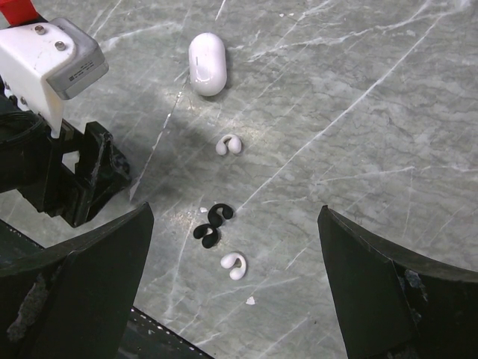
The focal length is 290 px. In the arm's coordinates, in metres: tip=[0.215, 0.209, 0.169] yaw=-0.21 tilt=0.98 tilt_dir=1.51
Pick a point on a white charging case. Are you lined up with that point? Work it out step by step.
White charging case: pixel (206, 63)
Going straight down, the gripper lands at: (274, 209)
Gap right in the picture ~ -0.067 m
Gap up in the picture ~ 0.151 m
Picture right, in the arm's axes = (cos(yaw), sin(yaw)) = (cos(-0.21), sin(-0.21)) = (0.978, -0.208)
Picture up, in the arm's axes = (-sin(yaw), cos(yaw)) = (0.208, 0.978)
Move = gap right * picture right + gap up * picture up = -0.067 * (0.978, -0.208) + 0.151 * (0.208, 0.978) = (-0.034, 0.162) m
Target = tip + move = (0.215, 0.209) + (-0.034, 0.162) = (0.181, 0.371) m
Length of the move = sqrt((-0.034)**2 + 0.162**2) = 0.166 m
Lined up (within 0.02 m)? 0.166 >= 0.02, so no
